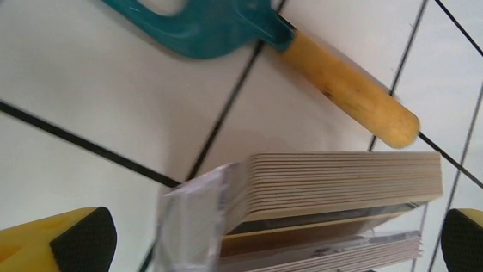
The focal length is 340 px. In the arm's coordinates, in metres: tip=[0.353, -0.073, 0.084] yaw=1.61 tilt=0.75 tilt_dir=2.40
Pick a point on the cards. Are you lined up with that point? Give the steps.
Cards: at (344, 180)
Where the gripper would land, going straight down: (275, 222)
Error right in the picture ≈ 0.023 m
Error up in the picture ≈ 0.009 m
Picture right, in the arm's axes = (cos(yaw), sin(yaw)) = (cos(1.61), sin(1.61)) = (-0.039, 0.999)
Picture up, in the arm's axes = (-sin(yaw), cos(yaw)) = (-0.999, -0.039)
Move = error right · picture right + error up · picture up = 0.023 · (-0.039, 0.999) + 0.009 · (-0.999, -0.039) = (-0.010, 0.023) m
Goal = tip + move = (0.353, -0.073) + (-0.010, 0.023) = (0.343, -0.050) m
Length of the move = √((-0.010)² + 0.023²) = 0.025 m
Lined up (within 0.02 m)? 0.025 ≥ 0.02, so no
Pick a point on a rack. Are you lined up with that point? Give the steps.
Rack: at (185, 237)
Where the gripper would land, going straight down: (275, 222)
Error right in the picture ≈ -0.012 m
Error up in the picture ≈ -0.015 m
Picture right, in the arm's axes = (cos(yaw), sin(yaw)) = (cos(1.61), sin(1.61)) = (-0.039, 0.999)
Picture up, in the arm's axes = (-sin(yaw), cos(yaw)) = (-0.999, -0.039)
Move = error right · picture right + error up · picture up = -0.012 · (-0.039, 0.999) + (-0.015) · (-0.999, -0.039) = (0.015, -0.011) m
Goal = tip + move = (0.353, -0.073) + (0.015, -0.011) = (0.368, -0.084) m
Length of the move = √(0.015² + (-0.011)²) = 0.019 m
Lined up (within 0.02 m)? 0.019 < 0.02, so yes
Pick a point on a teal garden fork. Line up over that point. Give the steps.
Teal garden fork: at (207, 4)
Where the gripper would land, going straight down: (275, 222)
Error right in the picture ≈ 0.005 m, ignoring height (the point only appears left of the landing spot because of the viewpoint)
Error up in the picture ≈ 0.080 m
Picture right, in the arm's axes = (cos(yaw), sin(yaw)) = (cos(1.61), sin(1.61)) = (-0.039, 0.999)
Picture up, in the arm's axes = (-sin(yaw), cos(yaw)) = (-0.999, -0.039)
Move = error right · picture right + error up · picture up = 0.005 · (-0.039, 0.999) + 0.080 · (-0.999, -0.039) = (-0.080, 0.002) m
Goal = tip + move = (0.353, -0.073) + (-0.080, 0.002) = (0.273, -0.071) m
Length of the move = √((-0.080)² + 0.002²) = 0.080 m
Lined up before moving (within 0.02 m)? 0.080 ≥ 0.02, so no
